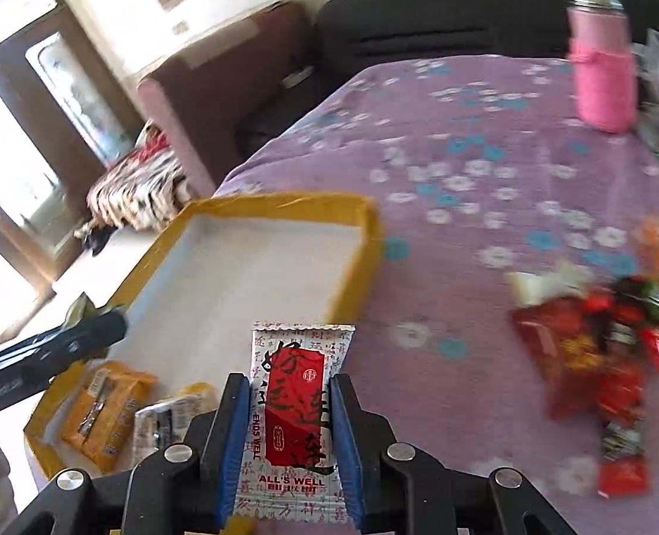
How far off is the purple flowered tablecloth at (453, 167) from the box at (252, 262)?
22.3 cm
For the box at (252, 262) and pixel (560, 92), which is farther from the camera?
Pixel (560, 92)
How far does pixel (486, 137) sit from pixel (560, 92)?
21.1 cm
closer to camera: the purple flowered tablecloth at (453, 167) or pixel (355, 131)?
The purple flowered tablecloth at (453, 167)
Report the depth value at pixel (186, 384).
26.4 cm
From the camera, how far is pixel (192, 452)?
7.4 cm
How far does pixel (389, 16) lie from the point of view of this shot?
127.2 cm
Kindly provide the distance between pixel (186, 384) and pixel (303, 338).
18.2 cm
